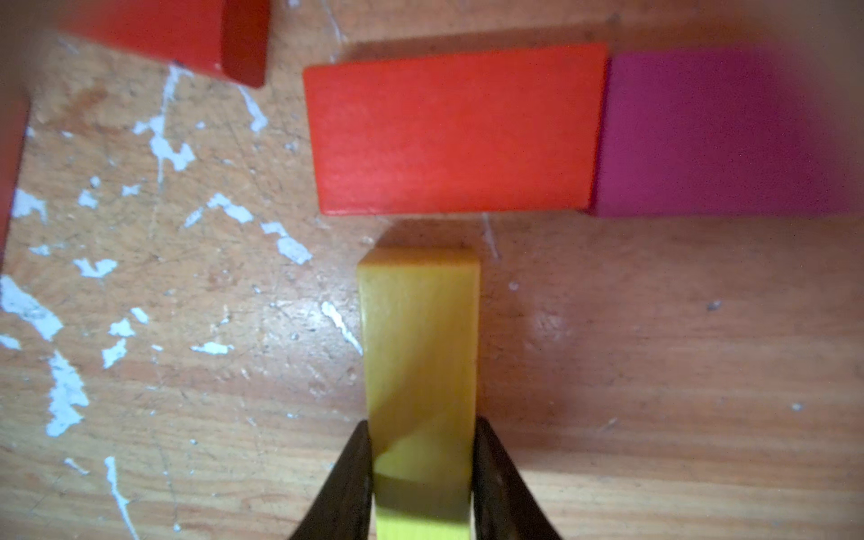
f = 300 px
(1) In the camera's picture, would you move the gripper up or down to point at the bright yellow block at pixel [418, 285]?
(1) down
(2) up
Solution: (2)
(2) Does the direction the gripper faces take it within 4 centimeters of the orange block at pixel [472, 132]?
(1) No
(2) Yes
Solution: (1)
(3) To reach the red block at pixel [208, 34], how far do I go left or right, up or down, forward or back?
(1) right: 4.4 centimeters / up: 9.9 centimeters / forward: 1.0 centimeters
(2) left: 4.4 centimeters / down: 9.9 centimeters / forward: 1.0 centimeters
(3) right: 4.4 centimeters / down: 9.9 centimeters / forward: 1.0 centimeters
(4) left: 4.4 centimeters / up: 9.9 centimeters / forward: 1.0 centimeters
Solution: (4)
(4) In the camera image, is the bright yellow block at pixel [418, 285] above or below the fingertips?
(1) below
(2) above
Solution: (2)
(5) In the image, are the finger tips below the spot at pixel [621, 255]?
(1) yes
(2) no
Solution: (1)
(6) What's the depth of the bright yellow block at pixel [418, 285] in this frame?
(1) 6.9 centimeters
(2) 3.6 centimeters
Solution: (1)
